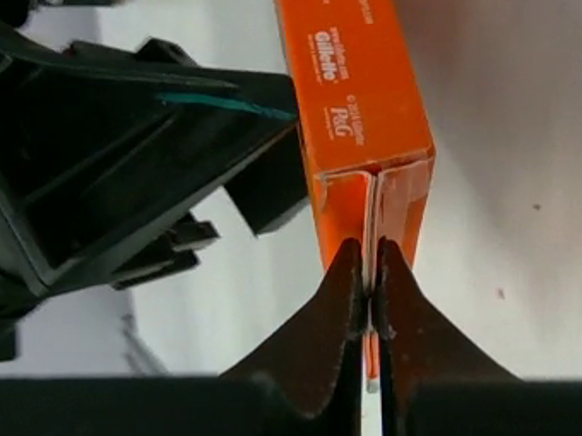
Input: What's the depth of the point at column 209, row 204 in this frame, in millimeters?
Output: 473 millimeters
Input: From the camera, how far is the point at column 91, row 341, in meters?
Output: 0.791 meters
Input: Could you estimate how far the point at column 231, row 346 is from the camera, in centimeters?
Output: 48.6 centimeters
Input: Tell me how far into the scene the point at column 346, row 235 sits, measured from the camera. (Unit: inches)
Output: 5.7 inches
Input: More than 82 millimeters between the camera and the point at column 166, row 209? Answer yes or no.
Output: Yes
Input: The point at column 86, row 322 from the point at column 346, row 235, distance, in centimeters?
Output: 68.8 centimeters
